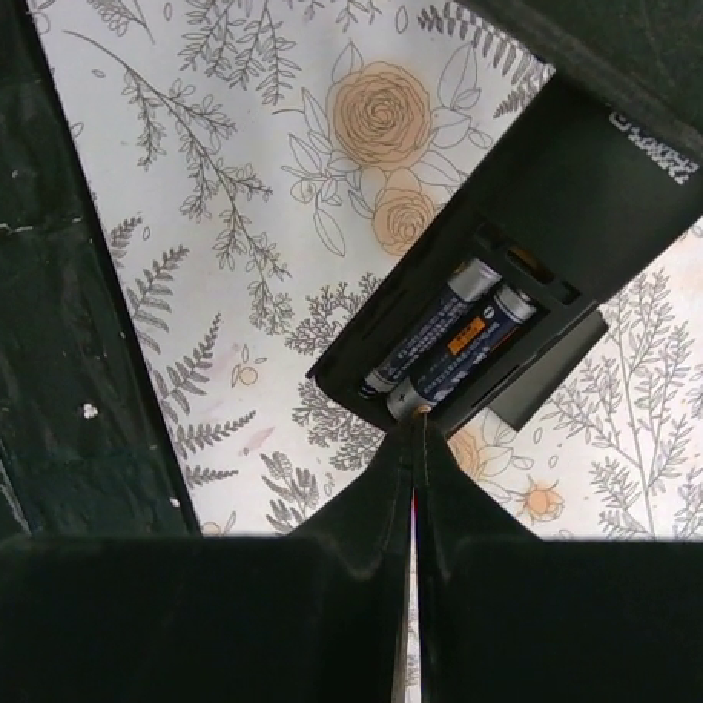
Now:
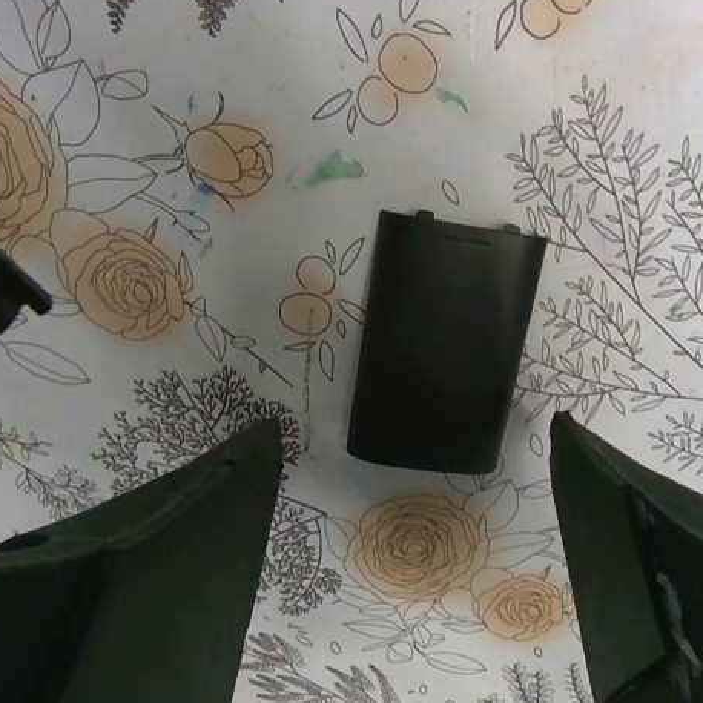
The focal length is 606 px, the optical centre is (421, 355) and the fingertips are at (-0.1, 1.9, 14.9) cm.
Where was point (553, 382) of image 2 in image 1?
[566, 404]
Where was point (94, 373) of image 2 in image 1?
[349, 254]
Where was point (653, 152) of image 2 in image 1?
[670, 318]
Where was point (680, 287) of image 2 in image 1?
[648, 390]
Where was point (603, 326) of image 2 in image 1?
[606, 388]
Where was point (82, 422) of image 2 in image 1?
[318, 275]
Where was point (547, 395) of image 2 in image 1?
[559, 409]
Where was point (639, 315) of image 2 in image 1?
[624, 393]
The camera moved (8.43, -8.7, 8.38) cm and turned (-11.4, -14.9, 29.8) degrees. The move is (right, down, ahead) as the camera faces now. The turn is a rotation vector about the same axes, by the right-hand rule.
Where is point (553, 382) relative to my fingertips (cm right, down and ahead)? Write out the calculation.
In image 1: (566, 404)
Lens distortion: small
Corrected for the turn = (566, 404) rotated by (11.4, 14.9, -29.8) degrees = (718, 154)
Disparity in y = 154 - 382 = -228 px
Pixels from centre = 154 - 355 = -201 px
Depth = (focal length × move down - pixels from centre × move ahead) / disparity = (606 × (-8.7) - (-201) × 8.38) / (-228) = (-5272.2 - (-1684.38)) / (-228) = -3587.82 / (-228) = 15.7 cm
Right of the camera = (x - centre x) × depth / focal length = (553 - 421) × 15.7 / 606 = 3.4 cm
Down from the camera = (y - centre y) × depth / focal length = (382 - 355) × 15.7 / 606 = 0.7 cm
From the fingertips = (right, down, depth) - fingertips = (3.4, 0.7, 15.7) - (-0.1, 1.9, 14.9) = (3.5, -1.2, 0.8) cm
Would the fingertips close on that exact spot? maybe
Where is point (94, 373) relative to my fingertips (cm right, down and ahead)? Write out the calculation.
In image 1: (349, 254)
Lens distortion: small
Corrected for the turn = (349, 254) rotated by (11.4, 14.9, -29.8) degrees = (427, 142)
Disparity in x = 427 - 94 = 333 px
Pixels from centre = 427 - 421 = 6 px
Depth = (focal length × move right - pixels from centre × move ahead) / disparity = (606 × 8.43 - 6 × 8.38) / 333 = (5108.58 - 50.28) / 333 = 5058.3 / 333 = 15.2 cm
Right of the camera = (x - centre x) × depth / focal length = (94 - 421) × 15.2 / 606 = -8.2 cm
Down from the camera = (y - centre y) × depth / focal length = (373 - 355) × 15.2 / 606 = 0.5 cm
From the fingertips = (right, down, depth) - fingertips = (-8.2, 0.5, 15.2) - (-0.1, 1.9, 14.9) = (-8.1, -1.4, 0.3) cm
Would the fingertips close on that exact spot? no
